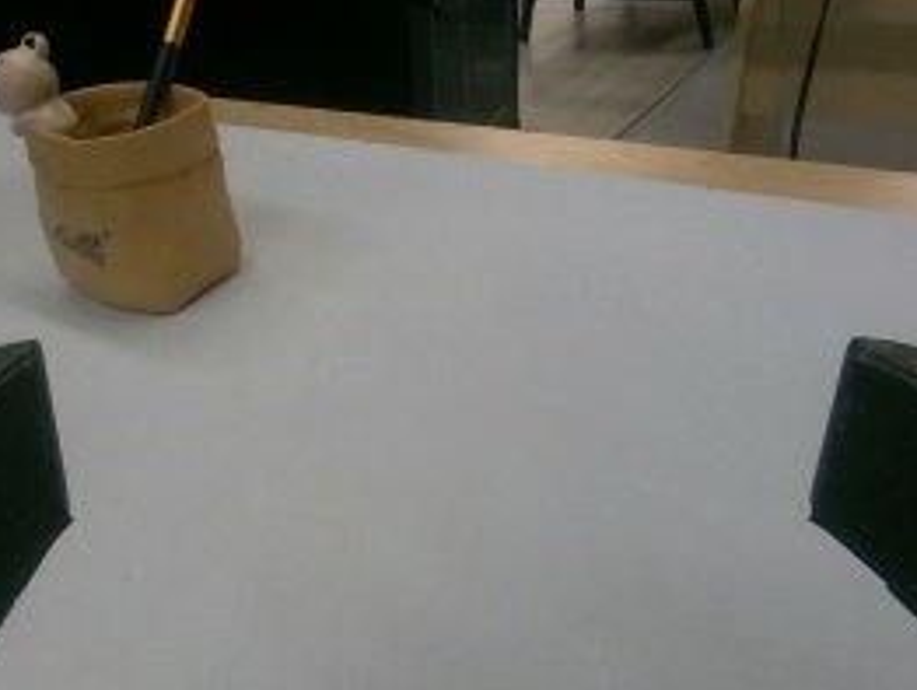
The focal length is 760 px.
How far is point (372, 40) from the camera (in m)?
1.559
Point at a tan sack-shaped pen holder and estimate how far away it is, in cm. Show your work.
Pixel: (131, 183)
Edges: (40, 219), (221, 179)
Size in the image = sqrt((221 - 40)^2 + (219 - 179)^2) = 185 px
Actual size: about 7.7 cm
Distance = focal length * actual size / size in the image = 760 * 7.7 / 185 = 31.6 cm
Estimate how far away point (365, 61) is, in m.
1.576
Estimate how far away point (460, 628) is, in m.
0.185
